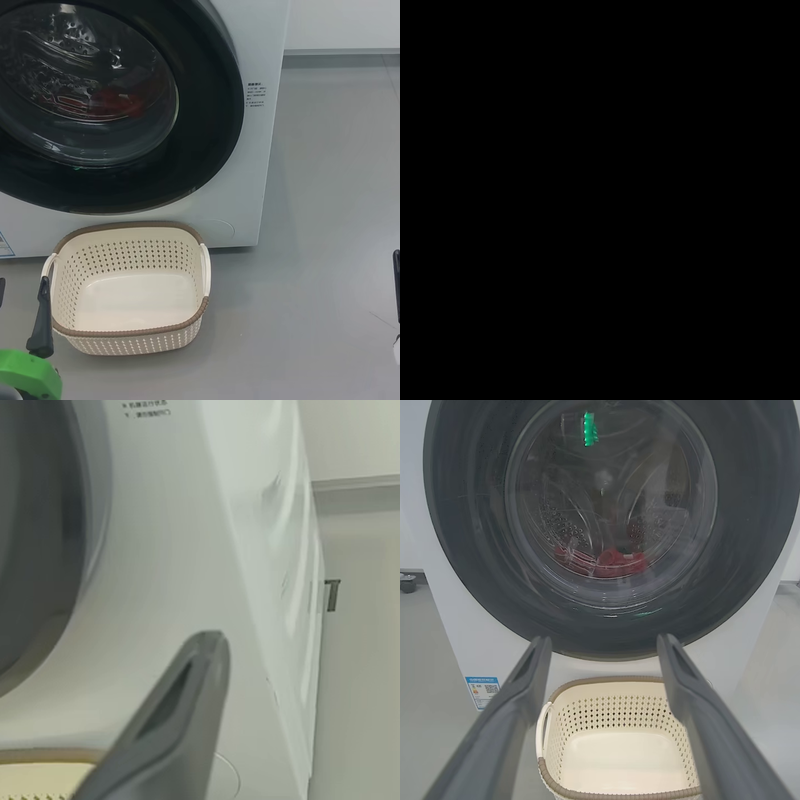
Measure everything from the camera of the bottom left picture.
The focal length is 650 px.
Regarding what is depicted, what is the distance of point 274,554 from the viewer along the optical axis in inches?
21.49

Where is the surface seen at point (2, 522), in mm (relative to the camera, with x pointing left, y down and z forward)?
(113, -45, 416)

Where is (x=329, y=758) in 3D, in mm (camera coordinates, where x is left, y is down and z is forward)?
(-137, 170, 676)

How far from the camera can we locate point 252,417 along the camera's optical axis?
501 mm

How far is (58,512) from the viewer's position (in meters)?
0.393

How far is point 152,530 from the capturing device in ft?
1.428

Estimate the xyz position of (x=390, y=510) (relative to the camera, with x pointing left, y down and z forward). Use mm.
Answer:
(-327, -157, 1099)

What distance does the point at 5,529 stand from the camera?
0.417 metres

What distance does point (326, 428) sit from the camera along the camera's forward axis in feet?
3.167

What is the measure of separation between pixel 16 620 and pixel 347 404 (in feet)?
2.181

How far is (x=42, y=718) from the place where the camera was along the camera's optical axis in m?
0.538

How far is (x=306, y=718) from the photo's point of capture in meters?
0.605

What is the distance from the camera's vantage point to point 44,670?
0.514 m
